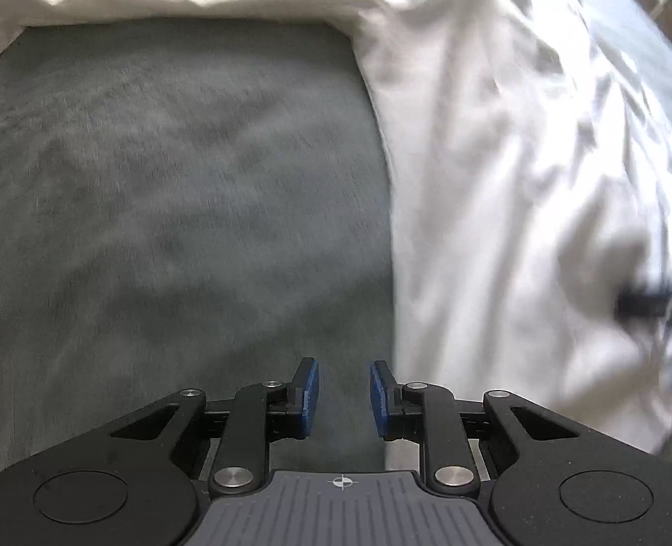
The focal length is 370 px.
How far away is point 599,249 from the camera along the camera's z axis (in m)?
0.200

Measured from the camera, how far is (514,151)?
21.5 centimetres

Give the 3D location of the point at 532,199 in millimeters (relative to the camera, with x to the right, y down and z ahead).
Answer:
(120, -46, 205)

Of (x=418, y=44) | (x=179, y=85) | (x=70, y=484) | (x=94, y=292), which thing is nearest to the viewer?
(x=70, y=484)

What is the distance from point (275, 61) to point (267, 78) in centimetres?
2.1

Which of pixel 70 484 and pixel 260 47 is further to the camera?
pixel 260 47

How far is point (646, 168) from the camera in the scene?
0.259 meters

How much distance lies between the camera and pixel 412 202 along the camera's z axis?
19.5 cm

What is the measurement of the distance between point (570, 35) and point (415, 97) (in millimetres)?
305

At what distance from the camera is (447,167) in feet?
0.664

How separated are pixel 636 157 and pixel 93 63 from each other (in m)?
0.453

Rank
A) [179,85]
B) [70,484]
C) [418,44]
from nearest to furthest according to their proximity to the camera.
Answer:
[70,484] < [179,85] < [418,44]

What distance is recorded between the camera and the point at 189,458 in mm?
74

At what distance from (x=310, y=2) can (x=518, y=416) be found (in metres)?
0.295

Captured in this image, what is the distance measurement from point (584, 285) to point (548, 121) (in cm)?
13.0

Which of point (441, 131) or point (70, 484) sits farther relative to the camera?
point (441, 131)

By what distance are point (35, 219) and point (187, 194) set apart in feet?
0.277

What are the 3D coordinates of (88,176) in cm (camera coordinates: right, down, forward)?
(-12.4, -4.9, 15.4)

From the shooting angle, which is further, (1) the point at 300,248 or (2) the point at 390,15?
(2) the point at 390,15

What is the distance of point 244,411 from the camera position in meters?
0.086

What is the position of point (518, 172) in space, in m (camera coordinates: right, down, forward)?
(0.114, -0.064, 0.209)

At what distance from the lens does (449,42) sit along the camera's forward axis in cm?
24.4

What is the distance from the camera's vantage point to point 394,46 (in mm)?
230
